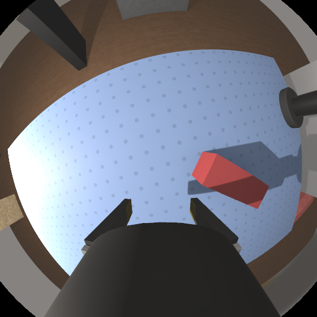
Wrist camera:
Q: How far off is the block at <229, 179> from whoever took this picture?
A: Approx. 11.9cm
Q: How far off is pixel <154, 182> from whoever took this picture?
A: Approx. 16.6cm
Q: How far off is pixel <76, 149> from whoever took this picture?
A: Approx. 16.2cm
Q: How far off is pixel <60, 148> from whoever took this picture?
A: Approx. 16.2cm
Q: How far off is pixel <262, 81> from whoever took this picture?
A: Approx. 14.5cm
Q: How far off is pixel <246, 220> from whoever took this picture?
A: Approx. 17.3cm
